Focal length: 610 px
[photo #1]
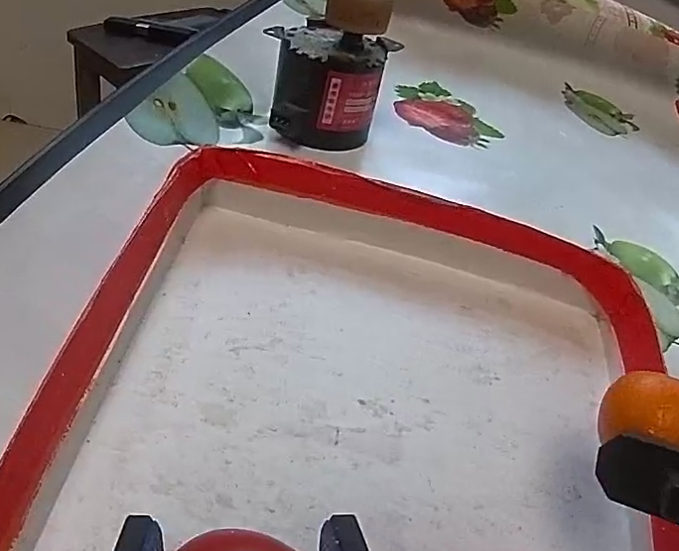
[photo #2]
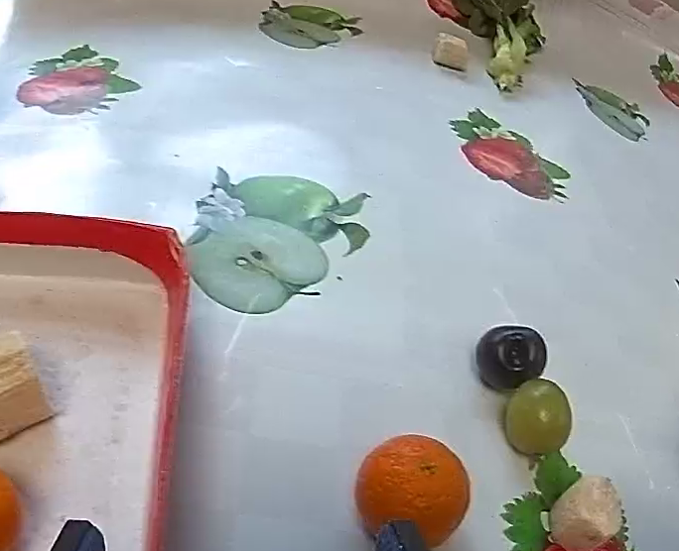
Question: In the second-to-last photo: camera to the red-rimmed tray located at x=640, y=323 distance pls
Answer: 9.6 inches.

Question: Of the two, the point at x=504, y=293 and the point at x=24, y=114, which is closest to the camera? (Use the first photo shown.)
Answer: The point at x=504, y=293.

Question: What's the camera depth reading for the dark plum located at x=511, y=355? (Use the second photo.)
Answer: 8.7 inches.

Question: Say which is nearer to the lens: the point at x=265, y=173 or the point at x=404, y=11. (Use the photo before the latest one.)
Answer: The point at x=265, y=173.

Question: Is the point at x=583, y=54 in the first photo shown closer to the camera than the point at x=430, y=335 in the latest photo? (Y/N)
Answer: N.

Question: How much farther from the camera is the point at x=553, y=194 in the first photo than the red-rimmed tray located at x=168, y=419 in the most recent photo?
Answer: 7.5 inches.

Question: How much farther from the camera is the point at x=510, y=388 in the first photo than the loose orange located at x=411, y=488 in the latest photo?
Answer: 2.3 inches.

